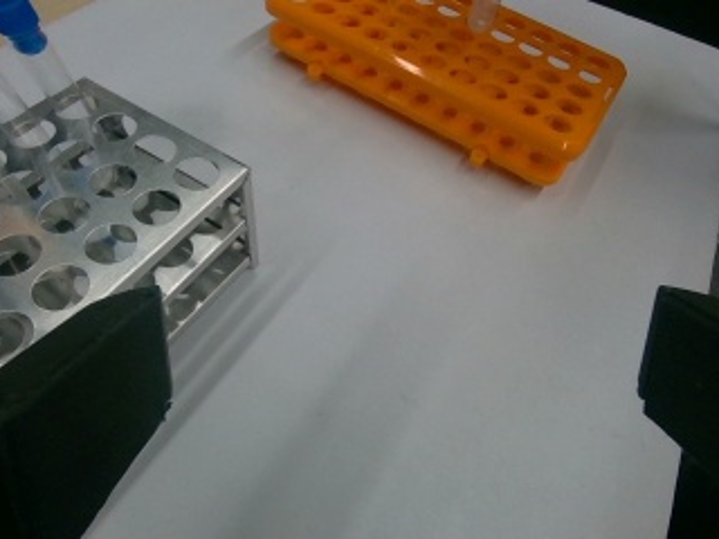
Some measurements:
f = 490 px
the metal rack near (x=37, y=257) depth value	7.3 inches
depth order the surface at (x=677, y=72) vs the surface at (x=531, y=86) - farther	the surface at (x=677, y=72)
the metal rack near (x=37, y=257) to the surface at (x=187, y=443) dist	3.9 inches
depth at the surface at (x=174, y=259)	8.5 inches
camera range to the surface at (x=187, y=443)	8.6 inches
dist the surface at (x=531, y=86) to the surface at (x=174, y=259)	9.9 inches
